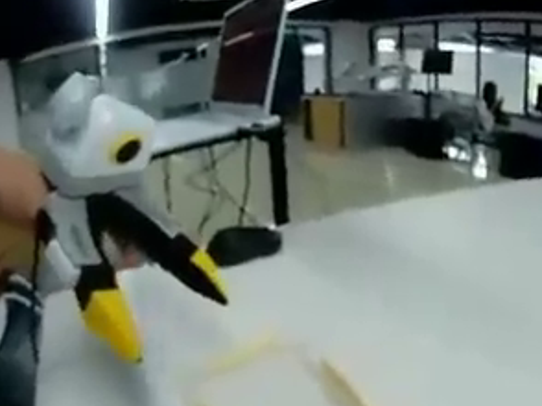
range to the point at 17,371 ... 48.0 cm.
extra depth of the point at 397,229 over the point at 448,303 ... 19.5 cm.
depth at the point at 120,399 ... 27.0 cm.
